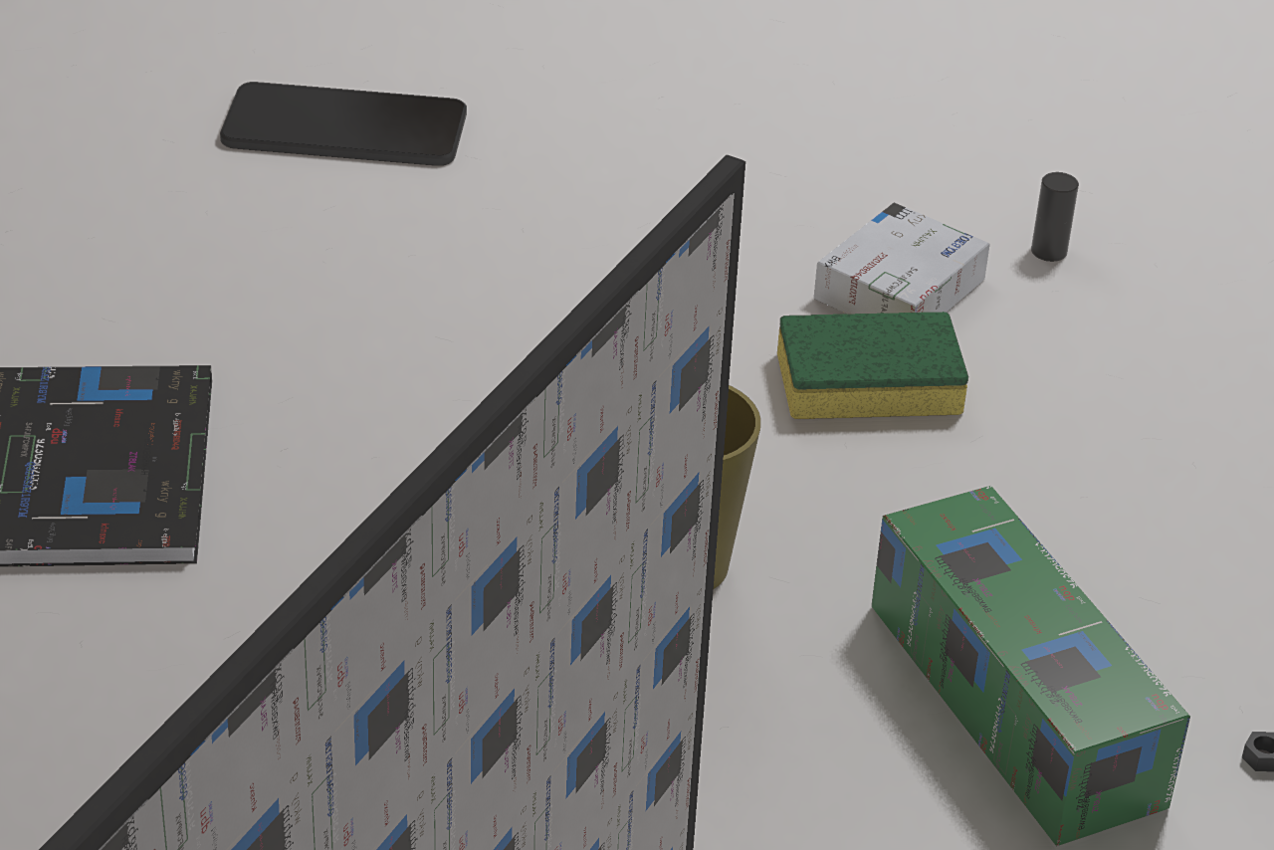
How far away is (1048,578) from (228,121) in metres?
0.71

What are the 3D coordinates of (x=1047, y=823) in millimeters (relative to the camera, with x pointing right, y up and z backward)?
(206, -200, -1375)

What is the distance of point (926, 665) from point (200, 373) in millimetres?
474

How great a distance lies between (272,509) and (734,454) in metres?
0.28

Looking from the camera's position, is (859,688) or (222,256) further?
(222,256)

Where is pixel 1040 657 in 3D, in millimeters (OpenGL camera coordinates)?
(204, -117, -1384)

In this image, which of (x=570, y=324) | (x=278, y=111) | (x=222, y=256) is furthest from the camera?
(x=278, y=111)

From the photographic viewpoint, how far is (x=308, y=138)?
184.4cm

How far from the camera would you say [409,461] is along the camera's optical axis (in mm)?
1592

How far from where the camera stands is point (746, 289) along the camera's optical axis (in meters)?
1.74

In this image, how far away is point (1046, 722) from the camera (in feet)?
4.43

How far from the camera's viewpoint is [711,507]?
105.5cm

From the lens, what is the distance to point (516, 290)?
1.73m

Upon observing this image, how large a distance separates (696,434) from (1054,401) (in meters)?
0.69

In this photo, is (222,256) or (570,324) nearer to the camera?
(570,324)

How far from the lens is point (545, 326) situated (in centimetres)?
170.1

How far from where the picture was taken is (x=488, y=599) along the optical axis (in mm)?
886
